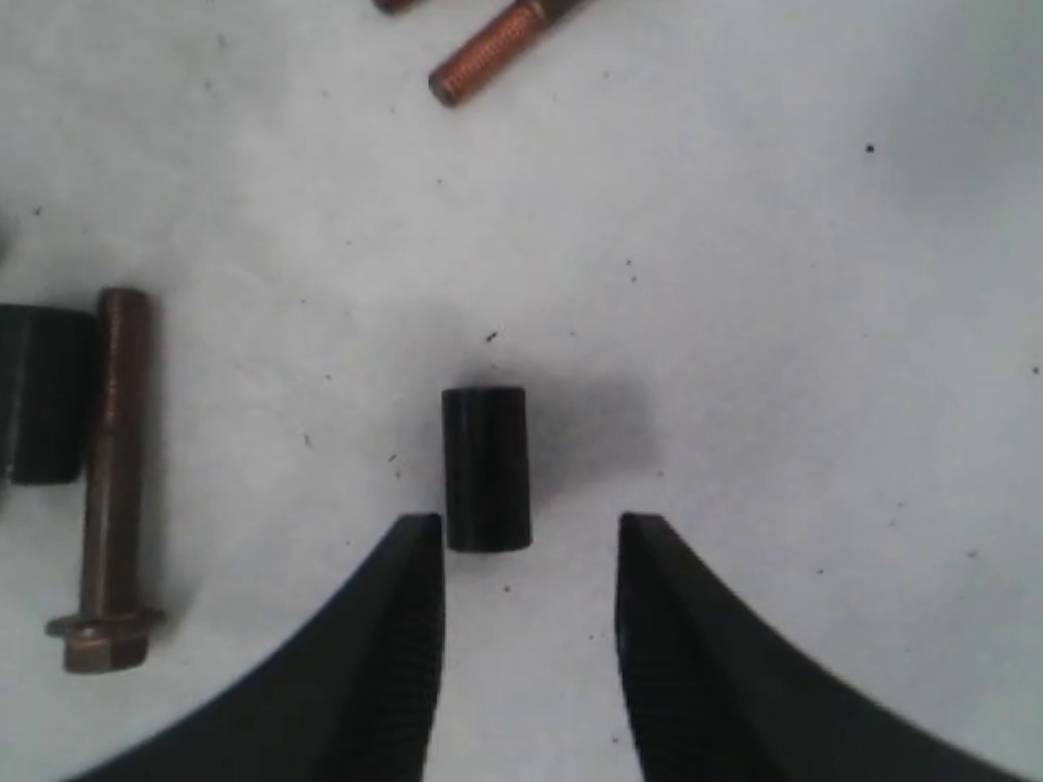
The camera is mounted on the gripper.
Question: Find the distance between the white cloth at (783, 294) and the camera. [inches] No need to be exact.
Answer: 8

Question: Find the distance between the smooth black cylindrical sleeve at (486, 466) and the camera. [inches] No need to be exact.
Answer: 6

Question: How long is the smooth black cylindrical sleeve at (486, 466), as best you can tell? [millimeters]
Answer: 33

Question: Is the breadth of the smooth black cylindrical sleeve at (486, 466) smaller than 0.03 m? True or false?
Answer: True.

